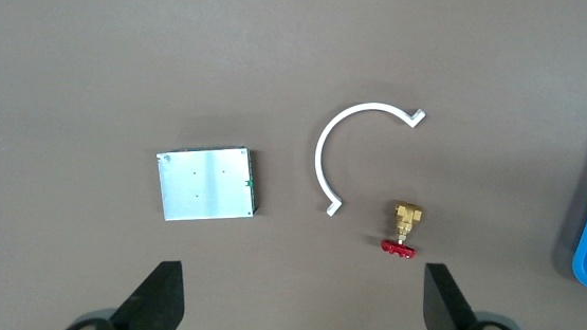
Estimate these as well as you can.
The along-axis distance from the fingertips to the red handle at [398, 249] works out to 400 millimeters.
In the left-right direction, the red handle at [398, 249] is displaced from the claw by 107 millimeters to the right.
For the fingertips to be even with the white curved clip at [320, 153], the arm must advance 439 millimeters.
